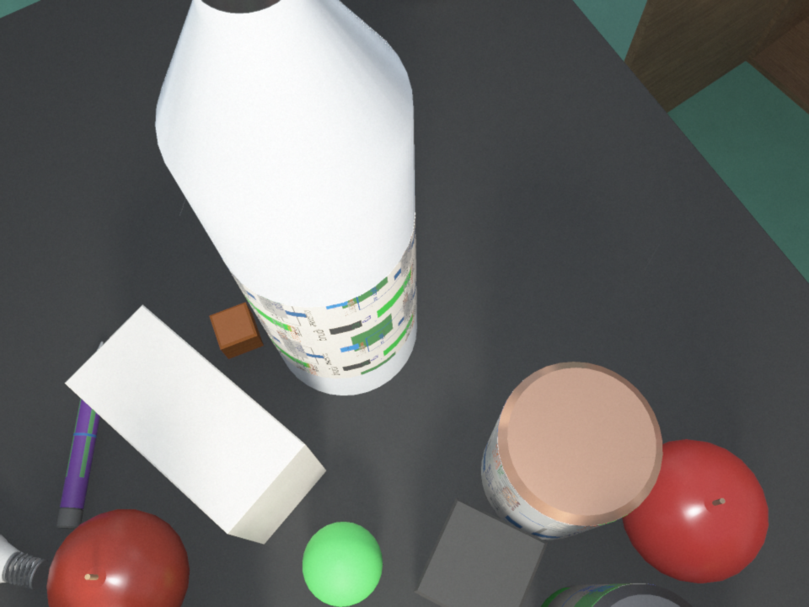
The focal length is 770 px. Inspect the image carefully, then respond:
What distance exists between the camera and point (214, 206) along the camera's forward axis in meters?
0.25

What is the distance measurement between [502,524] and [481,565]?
0.073ft

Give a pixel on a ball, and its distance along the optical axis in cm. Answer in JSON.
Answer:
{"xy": [342, 564], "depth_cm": 38.9}

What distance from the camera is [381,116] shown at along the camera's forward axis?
0.795ft

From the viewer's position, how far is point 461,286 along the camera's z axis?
0.49 metres

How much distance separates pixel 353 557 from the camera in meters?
0.39

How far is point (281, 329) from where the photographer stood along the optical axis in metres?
0.36

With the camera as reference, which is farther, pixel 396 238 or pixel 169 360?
pixel 169 360

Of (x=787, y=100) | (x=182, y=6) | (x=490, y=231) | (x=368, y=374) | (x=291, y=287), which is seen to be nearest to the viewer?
(x=291, y=287)

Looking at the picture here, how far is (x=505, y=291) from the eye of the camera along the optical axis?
485 millimetres

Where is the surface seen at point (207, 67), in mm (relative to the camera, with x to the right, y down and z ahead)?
(-55, -66, 215)

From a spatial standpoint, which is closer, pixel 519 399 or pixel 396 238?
pixel 396 238

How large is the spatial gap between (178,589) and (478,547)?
0.15 meters

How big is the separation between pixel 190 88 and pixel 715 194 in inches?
15.28

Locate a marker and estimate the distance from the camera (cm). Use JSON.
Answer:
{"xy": [78, 466], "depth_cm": 44.0}

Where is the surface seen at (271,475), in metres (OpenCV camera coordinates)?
(-0.062, 0.081, 0.360)

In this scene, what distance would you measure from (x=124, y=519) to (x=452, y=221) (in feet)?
0.87

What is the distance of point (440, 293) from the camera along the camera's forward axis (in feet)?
1.59

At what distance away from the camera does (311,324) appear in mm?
340
